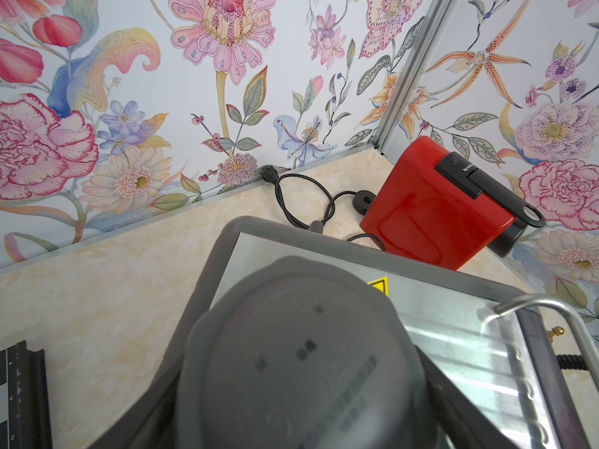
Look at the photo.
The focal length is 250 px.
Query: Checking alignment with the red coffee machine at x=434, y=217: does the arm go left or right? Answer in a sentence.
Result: To grasp the red coffee machine at x=434, y=217, the jaws have to slide right.
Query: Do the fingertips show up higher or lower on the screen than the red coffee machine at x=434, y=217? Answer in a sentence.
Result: The fingertips are lower in the 2D image.
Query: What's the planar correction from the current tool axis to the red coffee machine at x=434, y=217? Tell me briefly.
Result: Shift 21.1 cm to the right and 9.5 cm down.
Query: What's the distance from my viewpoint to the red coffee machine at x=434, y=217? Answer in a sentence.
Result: Measured from the camera, the red coffee machine at x=434, y=217 is 40.9 cm away.
